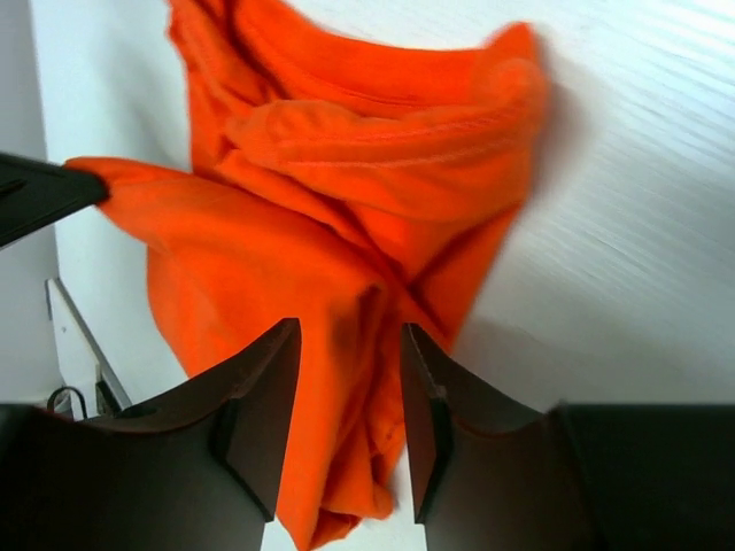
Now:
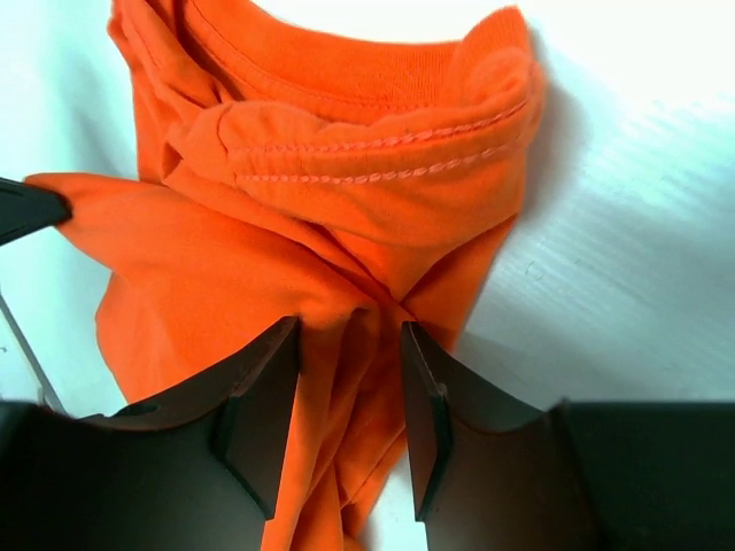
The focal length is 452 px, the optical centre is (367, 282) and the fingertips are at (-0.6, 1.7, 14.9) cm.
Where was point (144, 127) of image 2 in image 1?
[198, 121]
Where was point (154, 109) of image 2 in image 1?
[209, 105]
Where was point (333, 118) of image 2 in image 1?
[368, 114]
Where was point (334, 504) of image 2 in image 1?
[364, 455]
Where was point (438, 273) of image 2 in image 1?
[453, 246]
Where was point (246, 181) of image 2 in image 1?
[291, 167]
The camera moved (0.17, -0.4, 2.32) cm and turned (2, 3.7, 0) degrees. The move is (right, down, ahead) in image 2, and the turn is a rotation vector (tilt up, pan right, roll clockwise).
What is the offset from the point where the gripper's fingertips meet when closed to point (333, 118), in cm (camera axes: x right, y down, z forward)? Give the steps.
Match in image 1: (368, 114)
Lens distortion: small, but the parallax is too slight for a reliable depth
Estimated depth ≈ 15.9 cm
Right of the camera = (x - centre x) × depth / focal length = (333 - 367) × 15.9 / 452 = -1.2 cm
Down from the camera = (y - centre y) × depth / focal length = (118 - 282) × 15.9 / 452 = -5.8 cm
Offset = (right, down, depth) - fingertips = (-1.2, -5.8, 15.9) - (-0.6, 1.7, 14.9) = (-0.6, -7.5, 1.0) cm
Would the fingertips close on that exact spot? no
